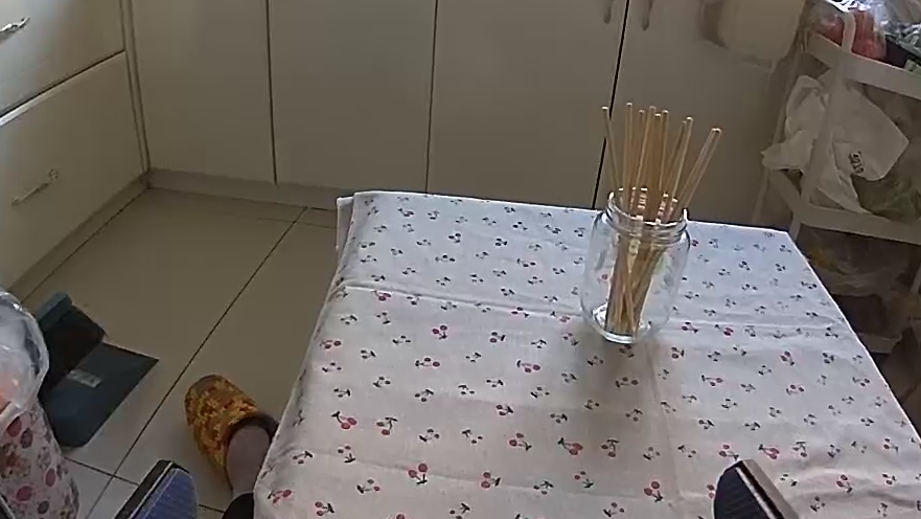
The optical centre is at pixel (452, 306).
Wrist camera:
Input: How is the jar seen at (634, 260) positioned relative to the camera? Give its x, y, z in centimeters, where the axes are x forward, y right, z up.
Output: (50.5, 14.6, 2.1)
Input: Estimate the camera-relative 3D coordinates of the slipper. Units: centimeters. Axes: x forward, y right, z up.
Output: (91.4, -35.5, -18.0)
